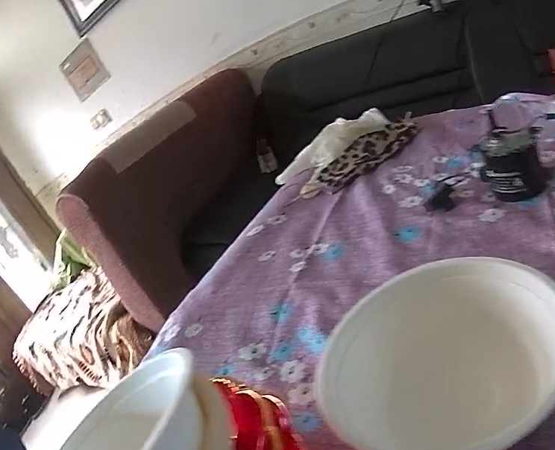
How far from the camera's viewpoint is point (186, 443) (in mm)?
173

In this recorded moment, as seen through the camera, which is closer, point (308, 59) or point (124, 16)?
point (308, 59)

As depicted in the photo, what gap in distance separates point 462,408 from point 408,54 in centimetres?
140.5

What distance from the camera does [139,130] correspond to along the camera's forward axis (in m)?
1.562

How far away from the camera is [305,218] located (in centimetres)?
59.4

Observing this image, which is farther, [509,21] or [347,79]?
[347,79]

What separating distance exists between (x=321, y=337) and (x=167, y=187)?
128.4 centimetres

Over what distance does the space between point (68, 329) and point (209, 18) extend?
1537 mm

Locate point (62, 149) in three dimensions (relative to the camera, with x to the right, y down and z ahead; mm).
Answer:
(-1448, -583, 2841)

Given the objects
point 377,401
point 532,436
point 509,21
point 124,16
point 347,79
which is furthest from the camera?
point 124,16

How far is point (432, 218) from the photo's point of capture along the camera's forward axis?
17.59 inches

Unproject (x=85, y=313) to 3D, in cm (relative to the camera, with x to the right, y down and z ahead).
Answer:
(-90.5, 35.6, 198.4)

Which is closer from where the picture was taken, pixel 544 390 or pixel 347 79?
pixel 544 390

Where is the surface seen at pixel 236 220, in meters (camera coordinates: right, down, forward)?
(-0.136, -0.016, 1.517)

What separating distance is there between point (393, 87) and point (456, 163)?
1.053 metres

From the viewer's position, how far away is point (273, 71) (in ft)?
5.880

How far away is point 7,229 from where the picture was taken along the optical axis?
9.705 feet

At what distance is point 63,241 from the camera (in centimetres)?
258.9

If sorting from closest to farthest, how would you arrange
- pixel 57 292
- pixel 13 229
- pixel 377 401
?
pixel 377 401 < pixel 57 292 < pixel 13 229

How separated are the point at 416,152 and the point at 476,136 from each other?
84mm

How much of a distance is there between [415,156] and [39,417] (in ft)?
8.852

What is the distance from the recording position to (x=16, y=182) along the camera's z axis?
3.069 m

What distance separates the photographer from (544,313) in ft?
0.743
